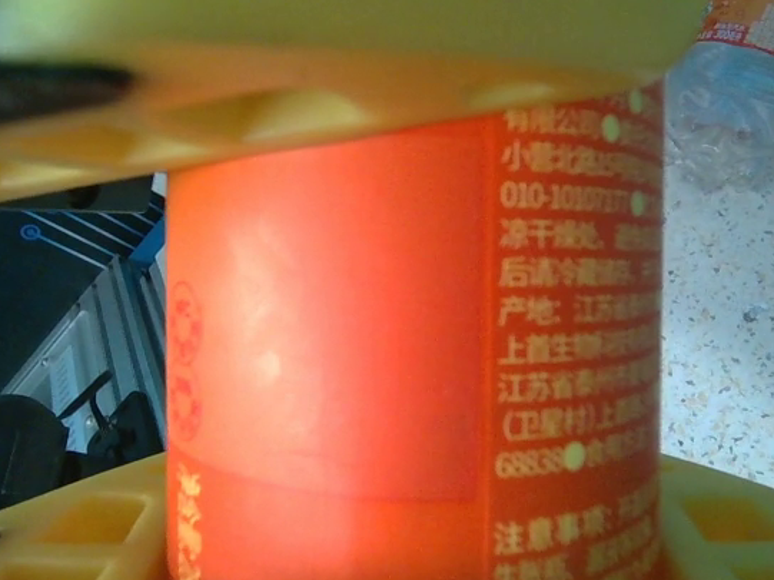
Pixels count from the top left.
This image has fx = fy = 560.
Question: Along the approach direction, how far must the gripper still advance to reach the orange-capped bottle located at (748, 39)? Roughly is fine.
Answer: 19 centimeters more.

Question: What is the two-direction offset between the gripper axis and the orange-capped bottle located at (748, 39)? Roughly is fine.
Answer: It's 15 centimeters to the right and 5 centimeters up in the gripper's frame.

